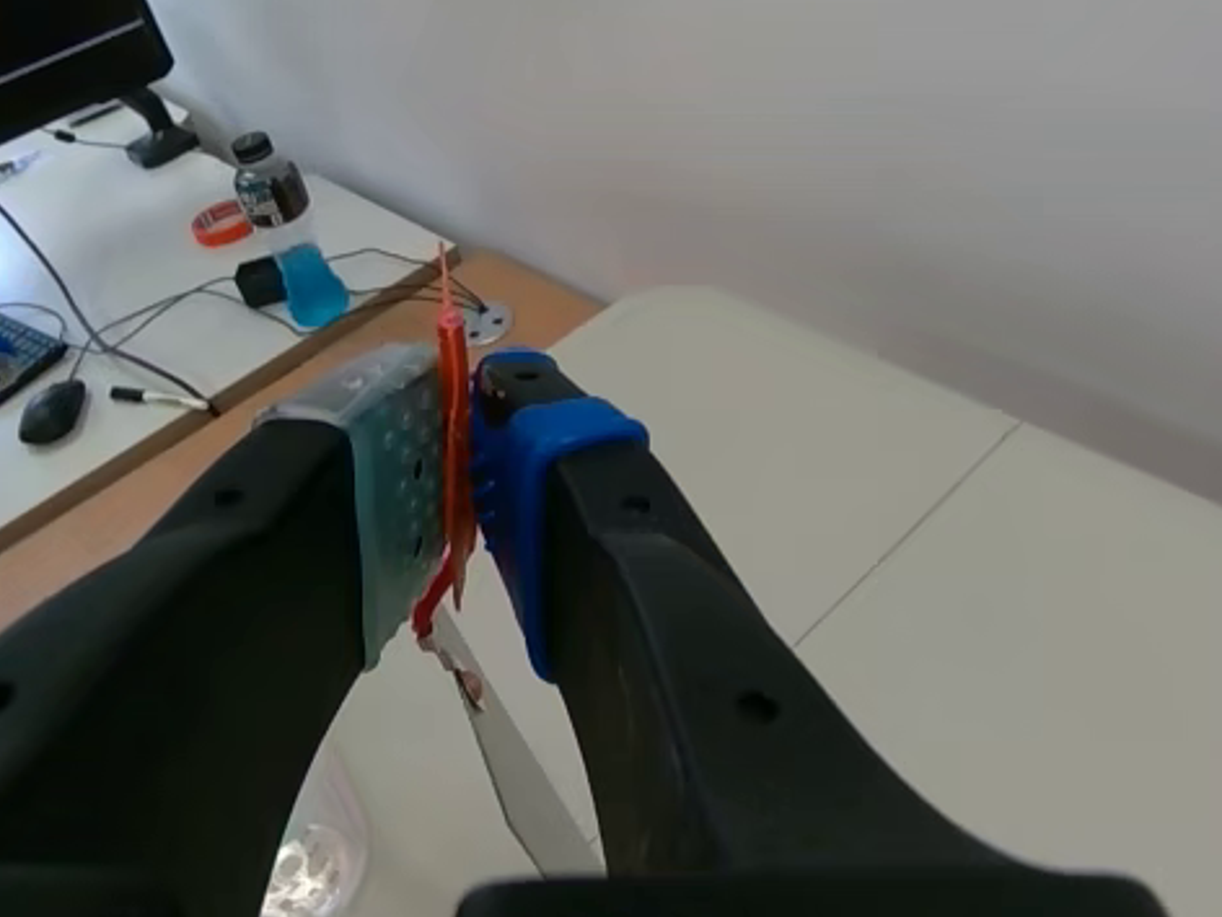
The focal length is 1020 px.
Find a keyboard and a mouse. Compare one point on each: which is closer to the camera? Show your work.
Keyboard: at (37, 348), depth ≈ 122.5 cm
Mouse: at (55, 407), depth ≈ 110.8 cm
Depths: 110.8 < 122.5
Closer to the camera: mouse
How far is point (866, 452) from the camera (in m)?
0.557
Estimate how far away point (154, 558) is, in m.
0.079
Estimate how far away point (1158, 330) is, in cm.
61.5
